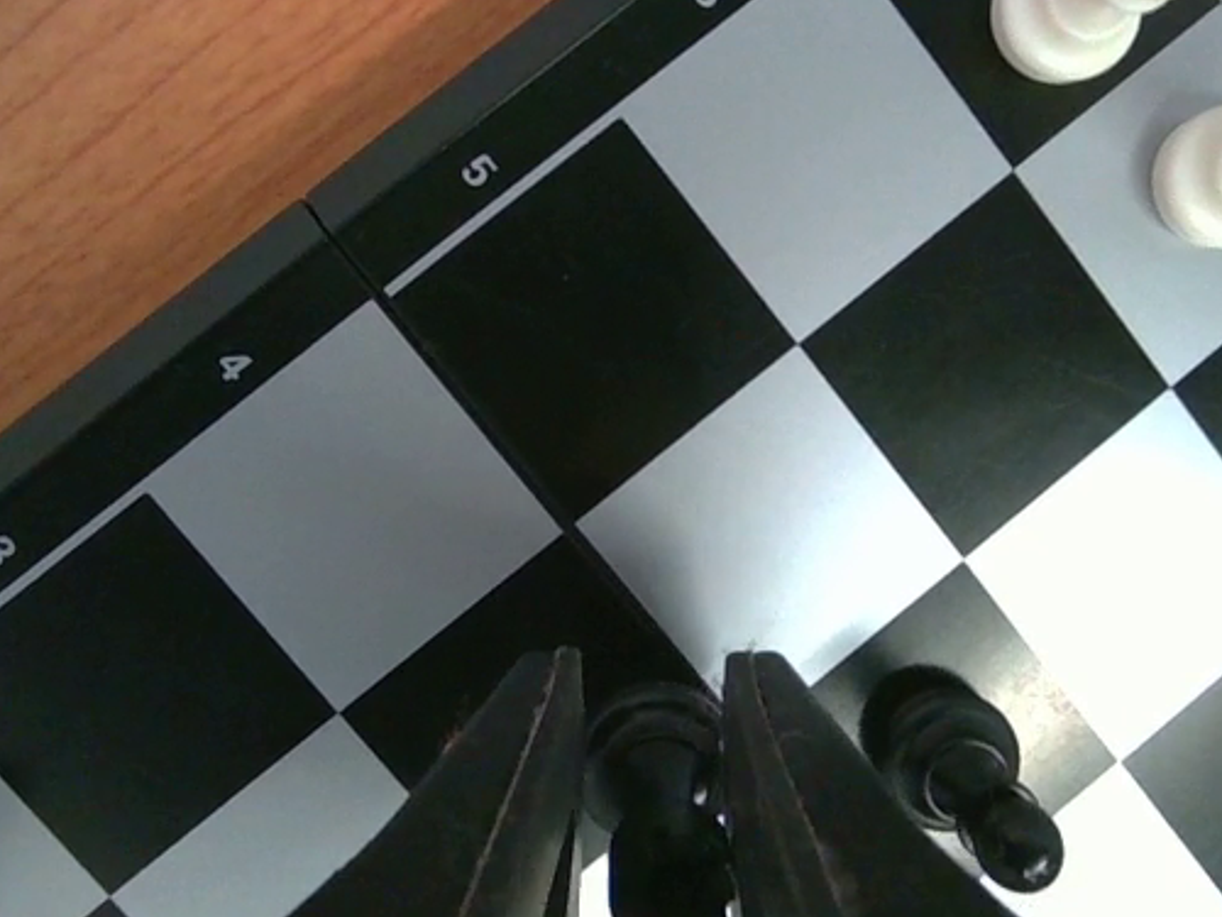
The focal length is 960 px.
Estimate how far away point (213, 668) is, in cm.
10.2
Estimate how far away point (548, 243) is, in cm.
10.3
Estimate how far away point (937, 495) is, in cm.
10.8
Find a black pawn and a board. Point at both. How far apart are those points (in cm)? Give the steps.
Black pawn: at (947, 751), depth ~ 10.2 cm
Board: at (746, 321), depth ~ 10.6 cm
Offset in the image plane ~ 5.1 cm
Depth offset = 10.6 - 10.2 = 0.4 cm
Total distance = sqrt(offset in the image plane**2 + depth offset**2) = sqrt(5.1**2 + 0.4**2) = 5.1 cm
